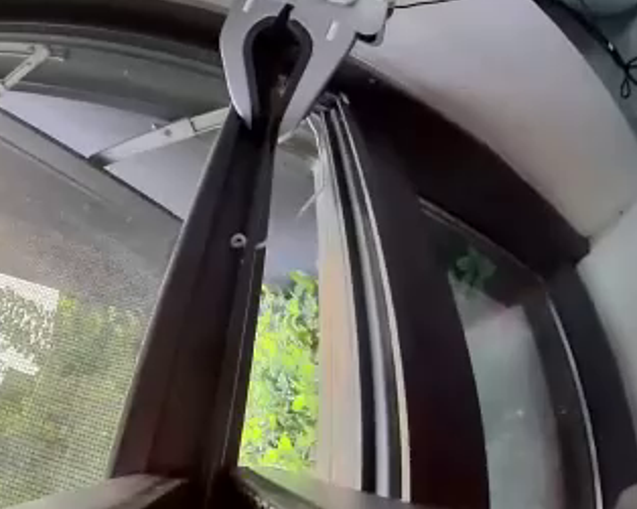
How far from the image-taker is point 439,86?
1.494 ft

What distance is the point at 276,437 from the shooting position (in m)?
0.49

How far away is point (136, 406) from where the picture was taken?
0.08 m

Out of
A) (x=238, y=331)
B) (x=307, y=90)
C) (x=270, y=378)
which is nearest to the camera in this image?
(x=238, y=331)

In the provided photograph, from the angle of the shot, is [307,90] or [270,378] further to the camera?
[270,378]

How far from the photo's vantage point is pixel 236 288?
0.13m

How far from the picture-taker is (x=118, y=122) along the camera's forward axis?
418mm

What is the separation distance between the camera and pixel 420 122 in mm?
489

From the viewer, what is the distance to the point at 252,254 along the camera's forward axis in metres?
0.15

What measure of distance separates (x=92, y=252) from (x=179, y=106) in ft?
0.88

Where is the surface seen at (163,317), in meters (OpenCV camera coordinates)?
(-0.059, 0.023, 0.106)

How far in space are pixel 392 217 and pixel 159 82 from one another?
367 millimetres

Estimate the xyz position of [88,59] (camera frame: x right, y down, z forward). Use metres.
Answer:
(-0.290, -0.295, 0.326)

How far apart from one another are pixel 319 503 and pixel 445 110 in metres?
0.54

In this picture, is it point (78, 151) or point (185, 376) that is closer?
point (185, 376)

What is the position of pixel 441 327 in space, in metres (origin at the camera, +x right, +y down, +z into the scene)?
(0.084, 0.046, 0.208)

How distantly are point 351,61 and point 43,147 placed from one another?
491 mm

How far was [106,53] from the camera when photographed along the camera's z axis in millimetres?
319

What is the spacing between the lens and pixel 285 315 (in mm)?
617

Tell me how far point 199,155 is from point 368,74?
0.921 feet

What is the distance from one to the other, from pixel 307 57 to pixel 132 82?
1.029 ft

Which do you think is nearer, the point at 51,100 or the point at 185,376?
the point at 185,376

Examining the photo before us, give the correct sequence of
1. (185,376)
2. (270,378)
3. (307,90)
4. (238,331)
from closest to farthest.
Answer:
(185,376) → (238,331) → (307,90) → (270,378)
